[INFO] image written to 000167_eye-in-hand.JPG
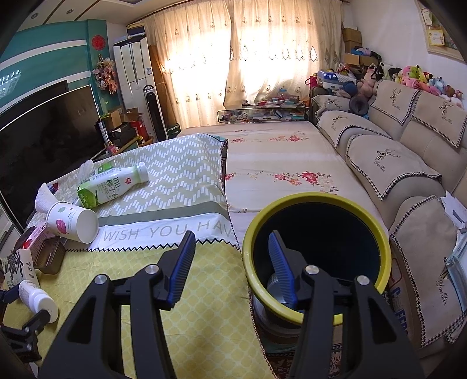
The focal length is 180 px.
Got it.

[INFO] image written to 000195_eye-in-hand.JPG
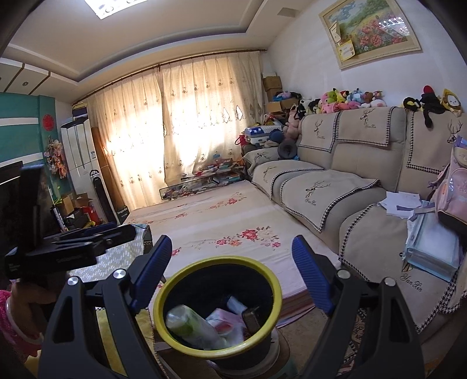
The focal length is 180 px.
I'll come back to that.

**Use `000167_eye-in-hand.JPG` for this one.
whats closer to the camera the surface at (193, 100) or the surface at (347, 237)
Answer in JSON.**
{"result": "surface at (347, 237)"}

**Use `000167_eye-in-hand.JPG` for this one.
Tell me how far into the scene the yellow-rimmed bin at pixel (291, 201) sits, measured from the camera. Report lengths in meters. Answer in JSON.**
{"result_m": 0.31}

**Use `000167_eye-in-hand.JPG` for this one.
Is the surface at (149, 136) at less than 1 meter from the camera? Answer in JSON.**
{"result": false}

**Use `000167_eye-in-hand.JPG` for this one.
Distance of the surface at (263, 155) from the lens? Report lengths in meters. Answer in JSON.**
{"result_m": 1.49}

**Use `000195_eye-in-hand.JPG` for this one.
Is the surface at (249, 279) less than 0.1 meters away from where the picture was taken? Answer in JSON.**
{"result": false}

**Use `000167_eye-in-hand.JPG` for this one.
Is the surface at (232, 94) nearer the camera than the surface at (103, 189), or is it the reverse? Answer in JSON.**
{"result": "surface at (103, 189)"}

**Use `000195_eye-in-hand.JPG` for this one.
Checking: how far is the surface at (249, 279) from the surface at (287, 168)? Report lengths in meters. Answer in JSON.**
{"result_m": 1.43}

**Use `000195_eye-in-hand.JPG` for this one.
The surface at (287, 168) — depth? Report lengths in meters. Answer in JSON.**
{"result_m": 1.63}

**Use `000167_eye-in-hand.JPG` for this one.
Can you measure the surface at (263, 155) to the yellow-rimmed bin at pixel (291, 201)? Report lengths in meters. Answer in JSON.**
{"result_m": 1.23}

